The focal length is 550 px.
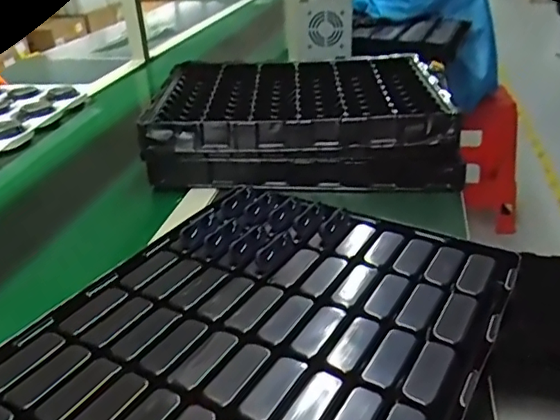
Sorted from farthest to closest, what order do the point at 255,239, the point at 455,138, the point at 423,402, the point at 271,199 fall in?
the point at 455,138, the point at 271,199, the point at 255,239, the point at 423,402

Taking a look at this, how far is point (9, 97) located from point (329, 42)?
2.305 feet

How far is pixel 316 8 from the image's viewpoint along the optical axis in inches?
46.48

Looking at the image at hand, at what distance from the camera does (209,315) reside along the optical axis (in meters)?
0.479

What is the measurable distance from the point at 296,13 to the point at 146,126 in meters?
0.582

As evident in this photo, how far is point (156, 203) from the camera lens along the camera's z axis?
0.840 metres

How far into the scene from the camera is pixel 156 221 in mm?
847

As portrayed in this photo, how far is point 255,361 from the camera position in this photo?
16.94 inches

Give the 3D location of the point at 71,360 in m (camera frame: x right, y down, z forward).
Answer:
(-0.165, 0.119, 0.436)

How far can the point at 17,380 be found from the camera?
0.419m

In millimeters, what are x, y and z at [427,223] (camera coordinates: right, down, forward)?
(207, 19, 773)

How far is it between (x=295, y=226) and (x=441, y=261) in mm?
150

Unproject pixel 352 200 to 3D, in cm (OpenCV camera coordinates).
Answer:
(10.4, -1.3, 79.0)

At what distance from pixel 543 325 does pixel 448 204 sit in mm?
682

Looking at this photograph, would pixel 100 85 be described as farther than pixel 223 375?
Yes

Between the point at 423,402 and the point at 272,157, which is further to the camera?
the point at 272,157

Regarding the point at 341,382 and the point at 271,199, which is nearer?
the point at 341,382

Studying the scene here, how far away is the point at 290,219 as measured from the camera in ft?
1.964

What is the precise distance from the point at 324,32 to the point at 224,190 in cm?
54.5

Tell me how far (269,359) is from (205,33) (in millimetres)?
2194

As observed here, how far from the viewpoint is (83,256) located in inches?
33.07

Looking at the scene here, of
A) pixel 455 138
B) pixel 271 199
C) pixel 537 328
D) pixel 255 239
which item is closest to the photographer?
pixel 255 239

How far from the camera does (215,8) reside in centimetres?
266.3
